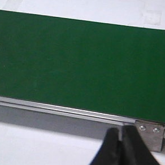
The estimated distance from the green belt at (81, 62) to the surface at (147, 34) is 0.10 metres.
The green belt at (81, 62) has a depth from the camera of 0.37 metres.
Between the surface at (125, 57) and the surface at (98, 0), the object deeper in the scene is the surface at (98, 0).
From where the picture was taken, the surface at (68, 107) is about 0.33 metres away.
In this image, the depth of the surface at (94, 4) is roughly 0.55 metres.
The camera's distance to the surface at (109, 116) comes out to 0.32 metres.
The real-world distance between the surface at (50, 148) and the surface at (68, 107) is approximately 0.08 metres.
The surface at (147, 34) appears at a camera distance of 0.38 metres.
